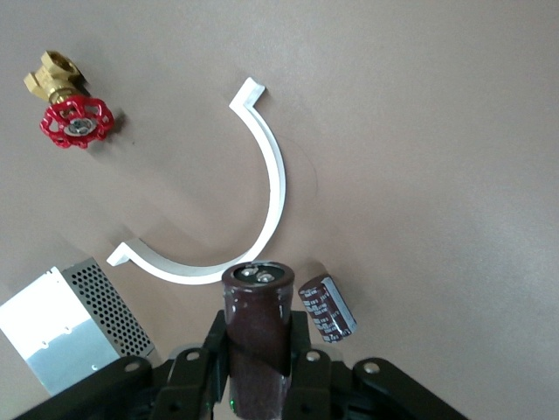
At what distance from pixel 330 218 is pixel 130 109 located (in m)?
0.191

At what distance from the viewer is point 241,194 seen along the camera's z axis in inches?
11.10

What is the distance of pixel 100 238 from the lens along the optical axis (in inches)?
12.53

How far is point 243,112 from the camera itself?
244 mm

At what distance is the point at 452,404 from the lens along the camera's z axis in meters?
0.286

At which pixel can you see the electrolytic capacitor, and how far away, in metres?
(257, 332), 0.131 metres

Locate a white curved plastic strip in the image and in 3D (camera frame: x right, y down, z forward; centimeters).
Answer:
[277, 188], at (-0.4, -1.9, 25.2)

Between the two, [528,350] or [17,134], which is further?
[17,134]

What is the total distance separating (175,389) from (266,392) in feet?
0.177

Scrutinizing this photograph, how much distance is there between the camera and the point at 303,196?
27.3 centimetres

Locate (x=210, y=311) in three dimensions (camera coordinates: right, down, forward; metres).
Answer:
(-0.066, 0.090, 0.312)

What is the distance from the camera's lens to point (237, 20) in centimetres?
25.4

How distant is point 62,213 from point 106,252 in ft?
0.185

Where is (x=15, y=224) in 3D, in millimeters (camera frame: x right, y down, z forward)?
(-266, 11, 334)

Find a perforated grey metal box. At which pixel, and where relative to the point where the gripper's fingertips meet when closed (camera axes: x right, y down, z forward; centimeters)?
[75,319], offset (-17.2, 3.1, 13.1)

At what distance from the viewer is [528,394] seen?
10.69 inches

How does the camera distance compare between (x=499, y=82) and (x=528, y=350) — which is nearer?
(x=499, y=82)

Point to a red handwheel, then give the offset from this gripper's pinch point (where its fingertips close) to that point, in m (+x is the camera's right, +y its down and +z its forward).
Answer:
(70, 109), offset (-0.149, -0.140, 0.088)

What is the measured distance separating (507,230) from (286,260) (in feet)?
0.555

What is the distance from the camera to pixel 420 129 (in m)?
0.246

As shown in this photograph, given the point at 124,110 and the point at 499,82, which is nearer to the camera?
the point at 499,82
